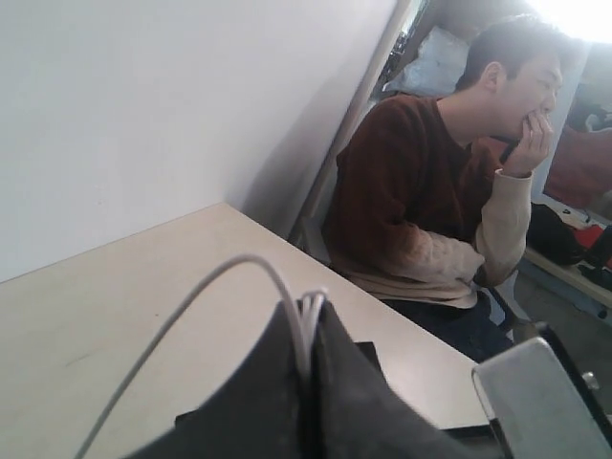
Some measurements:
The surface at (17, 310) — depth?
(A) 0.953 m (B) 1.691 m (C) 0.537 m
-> C
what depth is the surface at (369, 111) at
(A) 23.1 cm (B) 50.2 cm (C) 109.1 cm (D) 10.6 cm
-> C
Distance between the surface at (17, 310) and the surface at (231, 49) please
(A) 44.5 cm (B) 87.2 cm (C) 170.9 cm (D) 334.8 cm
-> A
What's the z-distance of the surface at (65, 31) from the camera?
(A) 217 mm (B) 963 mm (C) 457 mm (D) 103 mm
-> C
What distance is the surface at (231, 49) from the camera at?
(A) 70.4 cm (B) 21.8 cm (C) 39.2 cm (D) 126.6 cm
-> A
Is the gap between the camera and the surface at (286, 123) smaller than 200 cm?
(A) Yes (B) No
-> A
